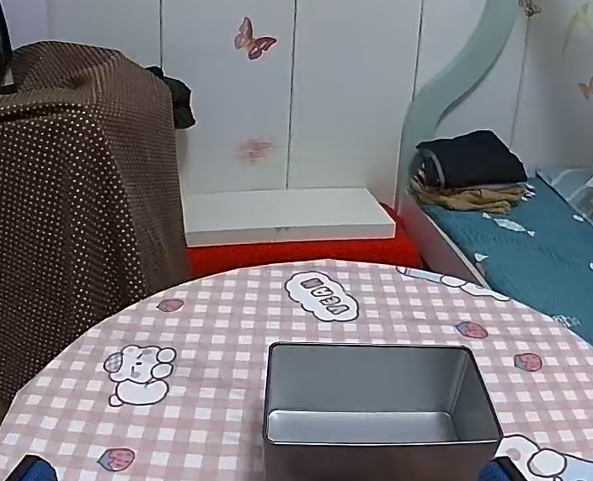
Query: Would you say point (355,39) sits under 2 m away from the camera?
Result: yes
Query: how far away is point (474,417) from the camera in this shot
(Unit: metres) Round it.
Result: Estimated at 0.32 m.
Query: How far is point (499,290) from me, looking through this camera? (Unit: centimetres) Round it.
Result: Maybe 112 cm.
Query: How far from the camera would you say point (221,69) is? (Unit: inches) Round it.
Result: It's 59 in away.
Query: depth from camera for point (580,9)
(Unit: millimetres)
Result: Close to 1523 mm.
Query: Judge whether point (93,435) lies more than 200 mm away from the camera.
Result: yes
